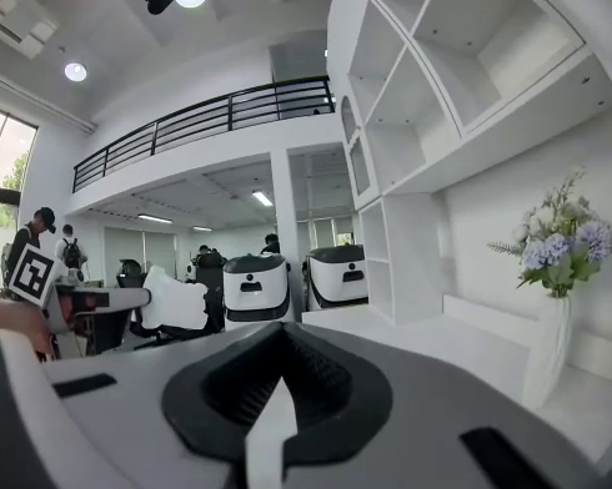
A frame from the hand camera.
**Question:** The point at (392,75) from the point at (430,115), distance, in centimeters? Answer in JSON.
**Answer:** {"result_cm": 28.5}

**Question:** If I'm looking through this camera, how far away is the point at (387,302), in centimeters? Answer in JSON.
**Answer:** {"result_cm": 91.5}

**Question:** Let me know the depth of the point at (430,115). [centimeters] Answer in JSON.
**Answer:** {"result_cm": 59.3}

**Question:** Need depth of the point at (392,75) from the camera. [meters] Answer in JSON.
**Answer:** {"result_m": 0.427}

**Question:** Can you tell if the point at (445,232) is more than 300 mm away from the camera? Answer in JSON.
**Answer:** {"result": true}

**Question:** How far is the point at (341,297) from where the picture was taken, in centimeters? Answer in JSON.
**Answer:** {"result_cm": 137.9}

